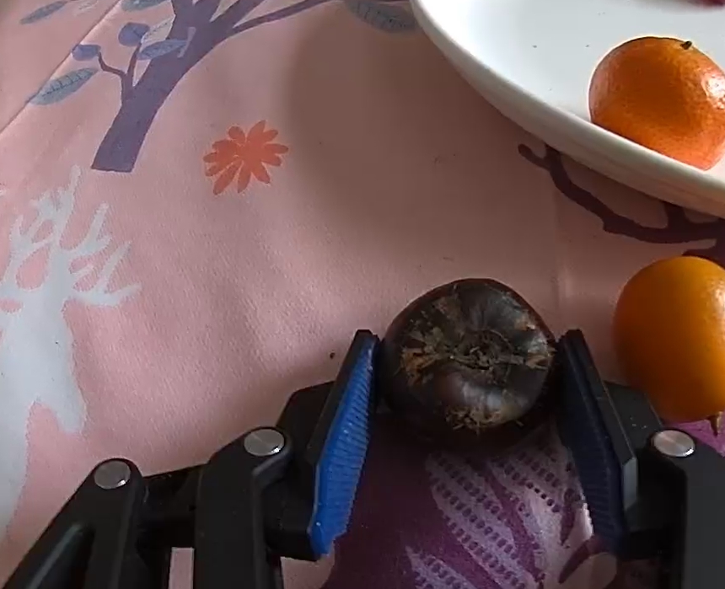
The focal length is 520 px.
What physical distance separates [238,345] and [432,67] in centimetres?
13.2

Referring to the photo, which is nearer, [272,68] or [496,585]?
[496,585]

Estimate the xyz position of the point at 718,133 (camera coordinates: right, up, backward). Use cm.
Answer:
(9.6, 4.2, -11.2)

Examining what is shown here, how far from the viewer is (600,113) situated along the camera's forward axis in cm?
12.8

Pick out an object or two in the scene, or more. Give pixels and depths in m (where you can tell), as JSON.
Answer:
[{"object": "dark water chestnut", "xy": [470, 351]}, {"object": "white plate", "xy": [542, 2], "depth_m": 0.209}, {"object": "mandarin", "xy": [664, 103], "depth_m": 0.112}, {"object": "pink deer-print tablecloth", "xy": [205, 271], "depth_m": 0.156}, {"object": "orange kumquat", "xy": [683, 347], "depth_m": 0.096}]

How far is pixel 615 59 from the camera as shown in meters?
0.122

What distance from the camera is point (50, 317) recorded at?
0.503ft

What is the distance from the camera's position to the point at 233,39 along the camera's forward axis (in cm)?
22.6

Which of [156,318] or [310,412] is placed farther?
[156,318]

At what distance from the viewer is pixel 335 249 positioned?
153 millimetres

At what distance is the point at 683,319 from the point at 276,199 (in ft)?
0.411

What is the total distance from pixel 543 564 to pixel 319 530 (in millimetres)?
60

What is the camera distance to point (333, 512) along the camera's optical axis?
0.080 meters

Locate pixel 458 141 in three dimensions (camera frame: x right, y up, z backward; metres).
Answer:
(0.032, 0.052, -0.170)

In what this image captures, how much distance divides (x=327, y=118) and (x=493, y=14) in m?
0.093

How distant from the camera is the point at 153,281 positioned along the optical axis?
157 mm

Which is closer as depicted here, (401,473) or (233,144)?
(401,473)

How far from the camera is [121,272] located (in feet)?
0.524
